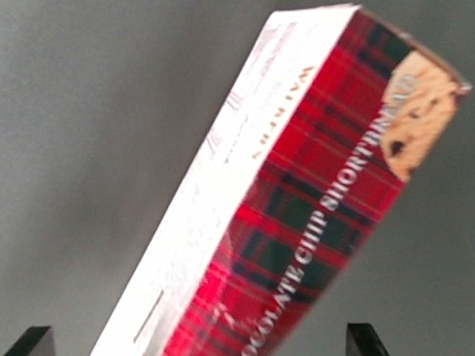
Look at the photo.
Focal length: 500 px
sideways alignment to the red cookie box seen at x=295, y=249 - Right 2.7 cm
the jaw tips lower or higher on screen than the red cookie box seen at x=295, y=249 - Lower
